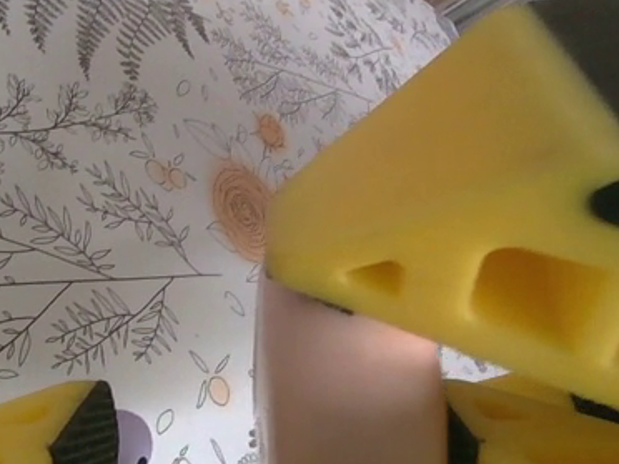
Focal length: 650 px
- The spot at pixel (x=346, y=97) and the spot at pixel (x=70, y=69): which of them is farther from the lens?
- the spot at pixel (x=346, y=97)
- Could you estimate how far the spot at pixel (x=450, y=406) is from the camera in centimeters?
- 8.5 cm
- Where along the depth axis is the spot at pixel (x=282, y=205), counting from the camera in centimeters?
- 7.7 cm
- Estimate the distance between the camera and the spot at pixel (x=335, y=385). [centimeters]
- 7.1 cm
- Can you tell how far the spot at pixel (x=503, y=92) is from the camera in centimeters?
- 6.2 cm
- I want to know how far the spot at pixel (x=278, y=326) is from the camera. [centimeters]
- 7.3 cm
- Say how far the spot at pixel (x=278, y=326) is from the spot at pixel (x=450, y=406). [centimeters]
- 2.7 cm
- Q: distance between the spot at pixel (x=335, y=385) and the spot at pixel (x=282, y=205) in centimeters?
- 2.1 cm
